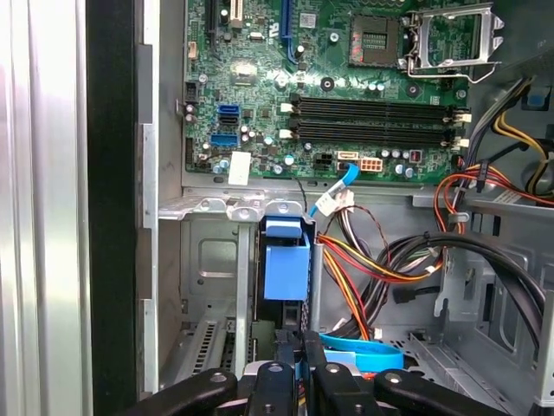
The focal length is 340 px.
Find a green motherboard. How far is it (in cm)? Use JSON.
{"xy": [299, 84], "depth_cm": 29.4}
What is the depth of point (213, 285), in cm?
32.6
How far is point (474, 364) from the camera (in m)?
0.28
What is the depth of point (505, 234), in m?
0.25
